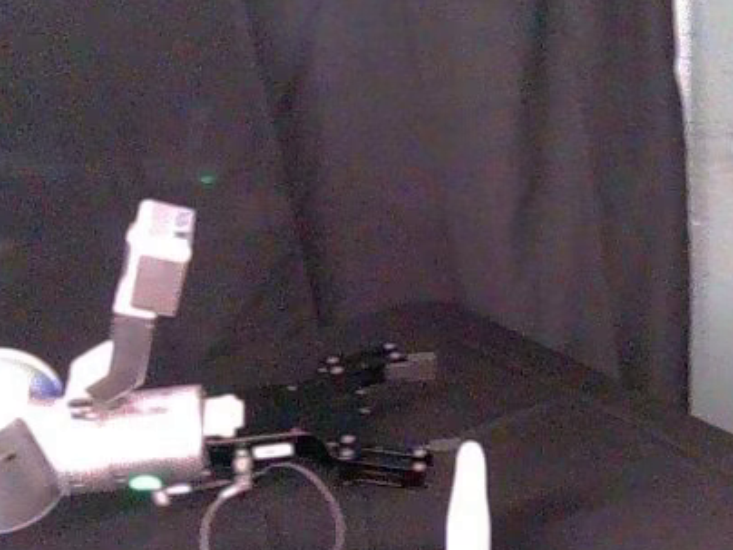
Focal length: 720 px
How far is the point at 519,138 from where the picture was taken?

approx. 88.8 centimetres

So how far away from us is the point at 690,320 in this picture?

approx. 91.2 centimetres

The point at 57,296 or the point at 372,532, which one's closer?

the point at 372,532

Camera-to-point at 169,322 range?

approx. 86.7 centimetres

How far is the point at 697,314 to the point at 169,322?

approx. 67.8 centimetres

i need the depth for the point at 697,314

approx. 92.3 centimetres

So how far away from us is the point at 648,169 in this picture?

approx. 86.7 centimetres

